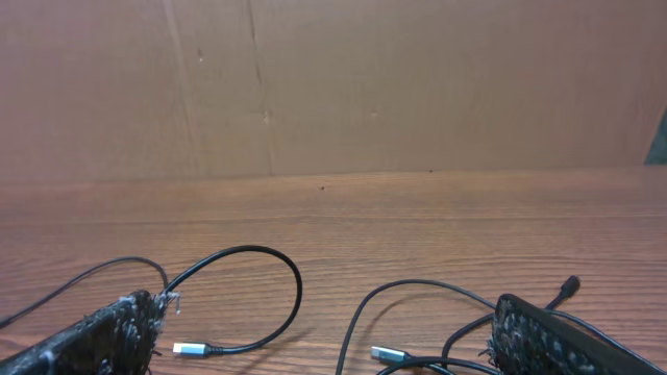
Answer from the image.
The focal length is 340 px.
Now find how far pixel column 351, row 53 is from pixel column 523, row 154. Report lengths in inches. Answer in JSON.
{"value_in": 13.7}
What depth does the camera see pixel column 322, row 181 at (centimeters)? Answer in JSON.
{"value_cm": 61.5}
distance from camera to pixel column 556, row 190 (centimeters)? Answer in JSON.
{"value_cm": 52.3}
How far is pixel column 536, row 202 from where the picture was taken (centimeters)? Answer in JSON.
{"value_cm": 49.1}
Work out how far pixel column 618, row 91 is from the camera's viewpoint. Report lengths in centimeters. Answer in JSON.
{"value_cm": 53.2}
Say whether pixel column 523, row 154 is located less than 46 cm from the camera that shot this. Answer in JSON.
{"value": false}
